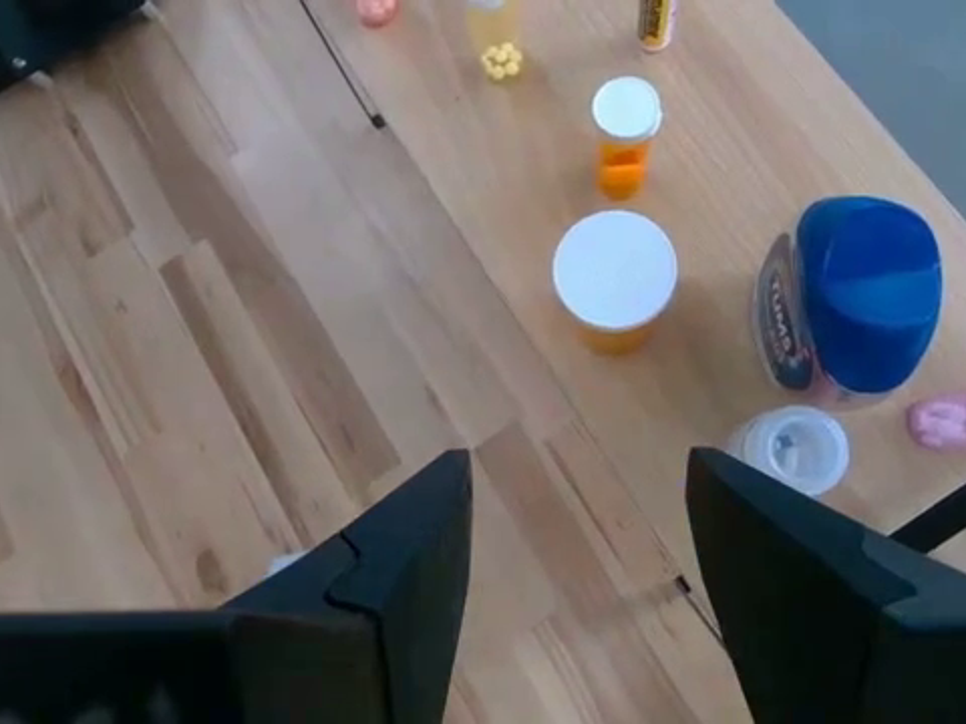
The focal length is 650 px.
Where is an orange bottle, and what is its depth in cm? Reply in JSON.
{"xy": [624, 103], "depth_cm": 25.3}
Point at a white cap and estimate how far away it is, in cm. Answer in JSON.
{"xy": [616, 272], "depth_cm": 23.8}
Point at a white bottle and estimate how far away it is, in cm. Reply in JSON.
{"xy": [789, 441], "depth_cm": 23.4}
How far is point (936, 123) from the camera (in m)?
1.33
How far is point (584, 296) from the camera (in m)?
0.24
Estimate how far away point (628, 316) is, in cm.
23.4
